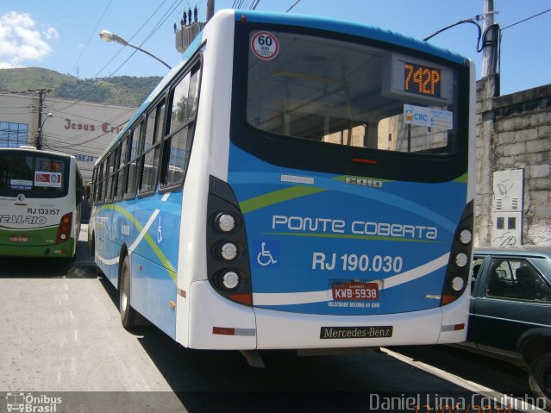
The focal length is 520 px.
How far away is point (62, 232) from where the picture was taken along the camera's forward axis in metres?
12.0

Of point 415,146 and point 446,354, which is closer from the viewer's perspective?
point 415,146

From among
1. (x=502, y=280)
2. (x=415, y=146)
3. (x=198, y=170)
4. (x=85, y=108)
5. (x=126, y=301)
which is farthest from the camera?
(x=85, y=108)

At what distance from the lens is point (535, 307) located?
16.3 ft

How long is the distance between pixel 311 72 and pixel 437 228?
5.61ft

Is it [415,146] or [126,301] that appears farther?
[126,301]

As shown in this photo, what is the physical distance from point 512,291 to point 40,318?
6399 mm

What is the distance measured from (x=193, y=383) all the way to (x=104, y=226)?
5.63m

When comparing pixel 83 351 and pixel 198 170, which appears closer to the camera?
pixel 198 170

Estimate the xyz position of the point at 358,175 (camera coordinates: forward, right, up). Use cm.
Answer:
(425, 68, 25)

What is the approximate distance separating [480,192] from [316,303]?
8119 millimetres

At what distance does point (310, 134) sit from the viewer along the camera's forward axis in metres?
4.20

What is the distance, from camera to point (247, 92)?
13.1 feet

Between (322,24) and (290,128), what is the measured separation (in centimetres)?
90

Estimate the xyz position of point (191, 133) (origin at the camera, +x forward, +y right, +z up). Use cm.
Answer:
(417, -67, 59)

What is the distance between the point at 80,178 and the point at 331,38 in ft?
37.4

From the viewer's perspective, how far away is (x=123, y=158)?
8.54m

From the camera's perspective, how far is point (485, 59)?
1122 centimetres

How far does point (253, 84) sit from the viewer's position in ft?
13.2

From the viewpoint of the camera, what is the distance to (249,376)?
5.41m

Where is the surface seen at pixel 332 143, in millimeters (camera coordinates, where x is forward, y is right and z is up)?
(4211, 463, 512)

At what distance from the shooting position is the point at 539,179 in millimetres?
9551

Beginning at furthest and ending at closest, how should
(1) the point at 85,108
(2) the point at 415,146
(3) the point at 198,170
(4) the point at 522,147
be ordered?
(1) the point at 85,108 > (4) the point at 522,147 > (2) the point at 415,146 > (3) the point at 198,170
